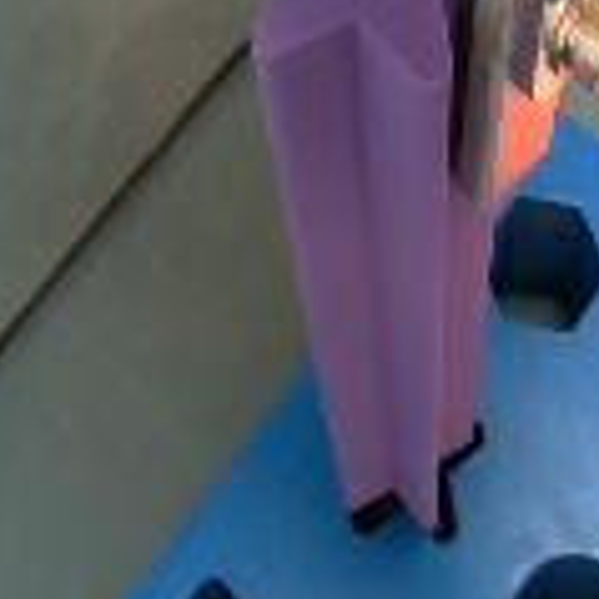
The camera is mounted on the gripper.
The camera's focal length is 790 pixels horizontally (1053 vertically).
Could you estimate how far point (369,198) is from the camera?
a. 30.5 centimeters b. 14.0 centimeters c. 9.5 centimeters d. 20.7 centimeters
b

I'd like the distance from the camera to point (329,304).
a. 15.6 centimeters b. 9.5 centimeters c. 25.8 centimeters d. 5.7 centimeters
a

Point (390,420) — depth?
a. 40.6 centimeters b. 18.9 centimeters
b

Let me know the depth of point (32,294).
a. 34.5 centimeters b. 64.8 centimeters
a

When you look at this photo, can you tell me which of the two, point (17,173) or point (520,354), is positioned farther away from the camera that took it?
a. point (17,173) b. point (520,354)
a

